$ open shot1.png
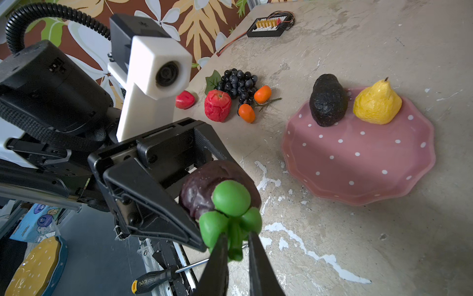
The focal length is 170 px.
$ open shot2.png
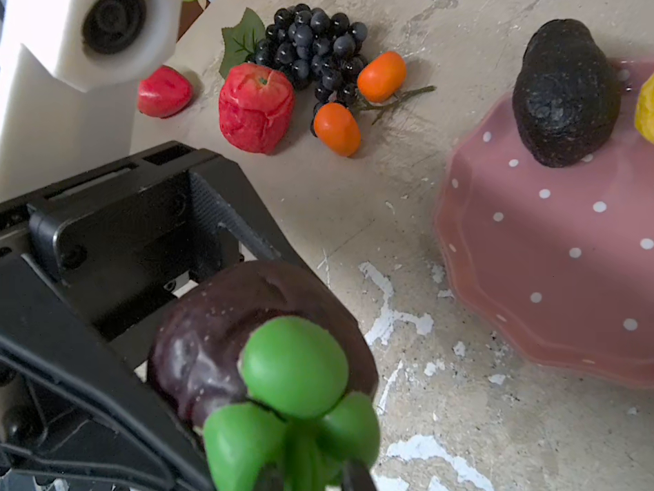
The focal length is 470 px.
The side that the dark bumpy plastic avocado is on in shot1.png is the right.
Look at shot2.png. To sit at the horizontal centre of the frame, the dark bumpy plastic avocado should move left.
